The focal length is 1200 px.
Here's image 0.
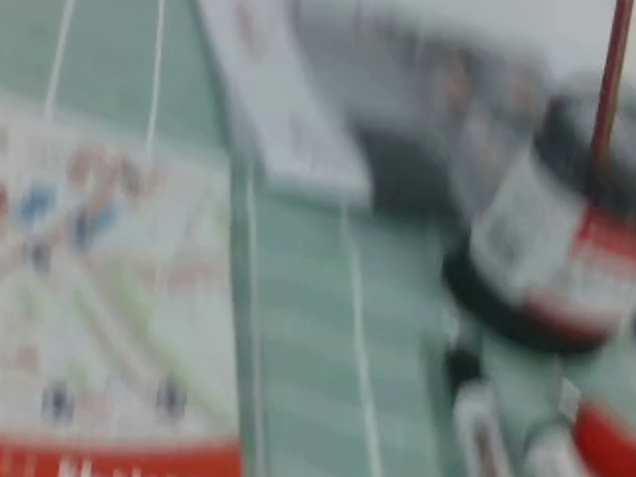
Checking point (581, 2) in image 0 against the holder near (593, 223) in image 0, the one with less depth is the holder near (593, 223) in image 0.
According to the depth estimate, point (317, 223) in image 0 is 0.575 m from the camera.
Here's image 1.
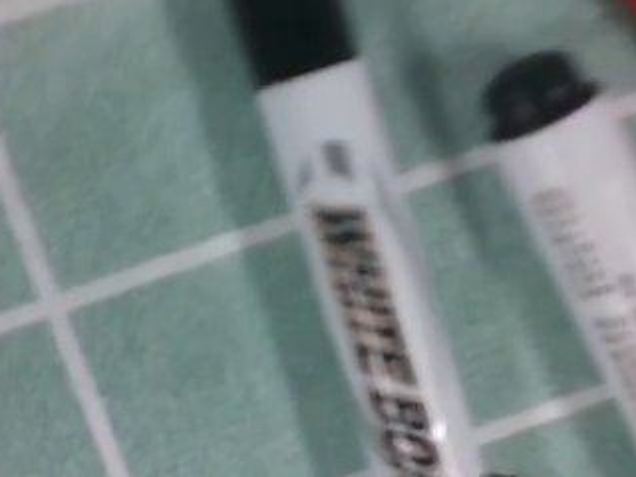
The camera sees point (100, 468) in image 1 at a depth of 0.167 m.
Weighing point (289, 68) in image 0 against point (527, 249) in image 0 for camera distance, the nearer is point (527, 249) in image 0.
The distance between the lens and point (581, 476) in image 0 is 0.484 m.
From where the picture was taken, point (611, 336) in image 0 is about 0.562 m away.
